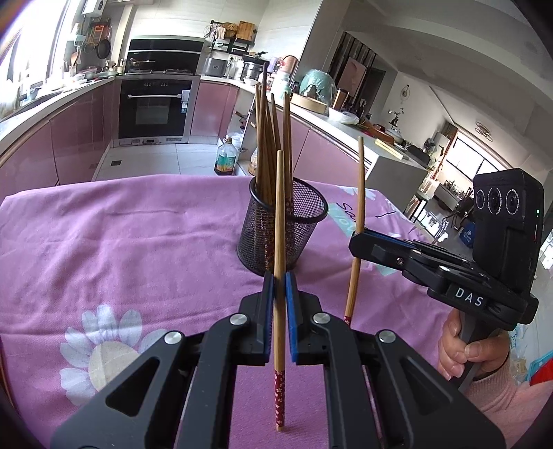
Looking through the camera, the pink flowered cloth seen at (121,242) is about 0.7 ft away.
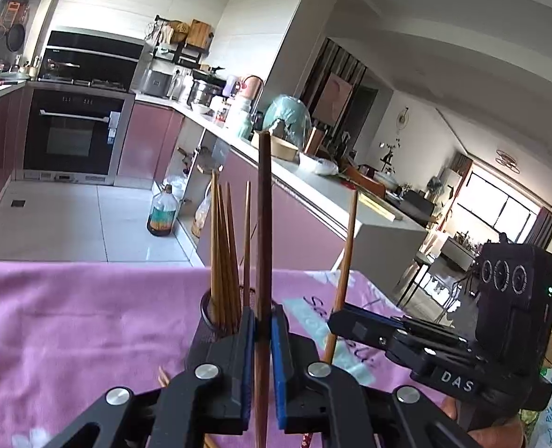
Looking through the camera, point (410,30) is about 6.3 ft away.
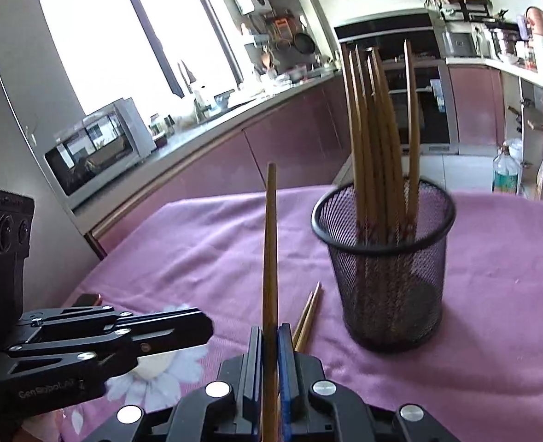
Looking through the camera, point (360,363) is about 0.6 ft away.
